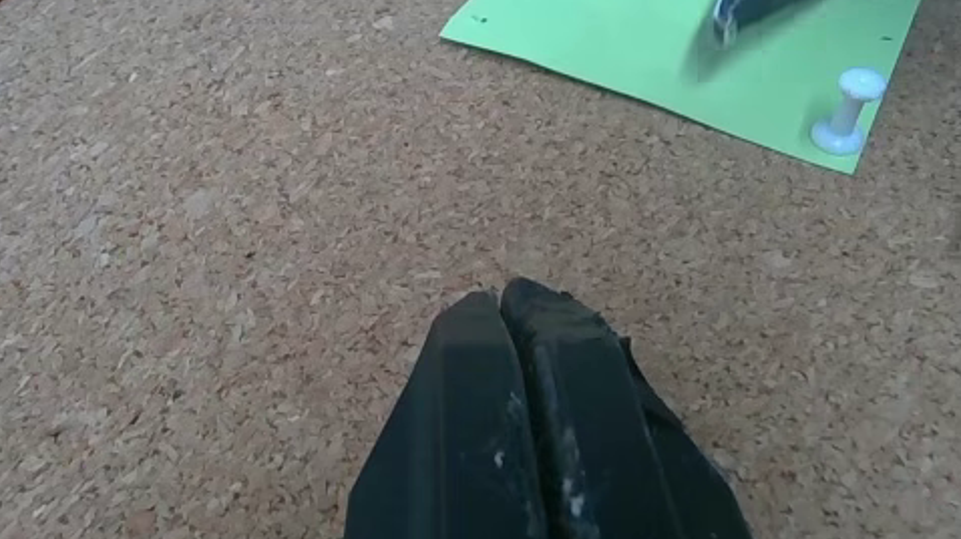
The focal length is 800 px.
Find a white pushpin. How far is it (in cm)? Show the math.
Position in the image: (839, 133)
Edge pixels: (830, 151), (871, 68)
Apparent span = sqrt((871 - 830)^2 + (151 - 68)^2) = 93 px
Actual span ≈ 1.4 cm
Depth = focal length * actual span / apparent span = 800 * 1.4 / 93 = 12.0 cm
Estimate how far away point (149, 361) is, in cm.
10.7
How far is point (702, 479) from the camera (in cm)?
6.9
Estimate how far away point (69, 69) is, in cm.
15.0
